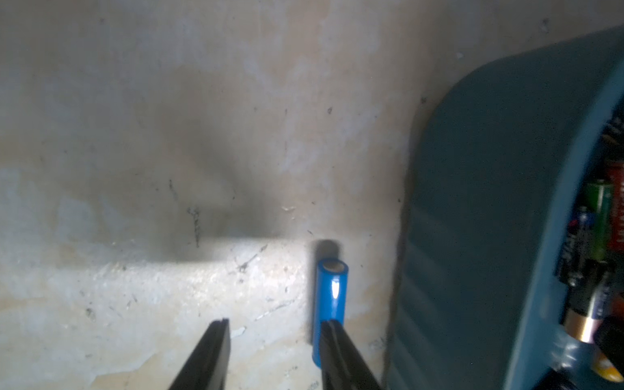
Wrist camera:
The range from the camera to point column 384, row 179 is 13cm.
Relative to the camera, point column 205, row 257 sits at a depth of 11cm.
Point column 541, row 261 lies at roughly 7cm from the camera.
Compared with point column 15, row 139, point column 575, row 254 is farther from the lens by 9cm.
